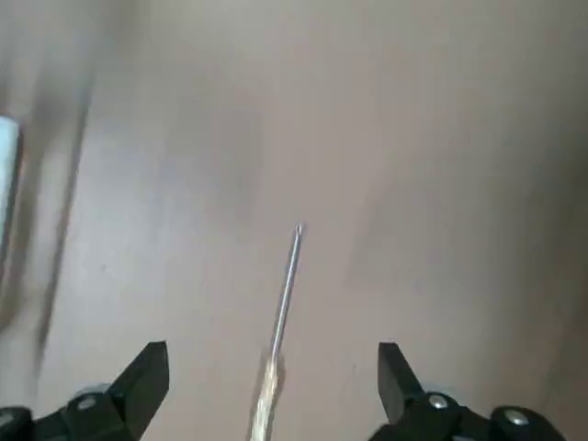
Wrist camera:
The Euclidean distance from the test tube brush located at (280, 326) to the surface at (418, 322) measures 10.3 centimeters.
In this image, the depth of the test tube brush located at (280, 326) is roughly 27.1 centimeters.
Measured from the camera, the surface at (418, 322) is 26.4 centimeters away.
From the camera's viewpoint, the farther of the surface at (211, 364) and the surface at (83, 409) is the surface at (211, 364).
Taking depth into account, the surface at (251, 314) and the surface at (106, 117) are 18.4 centimeters apart.
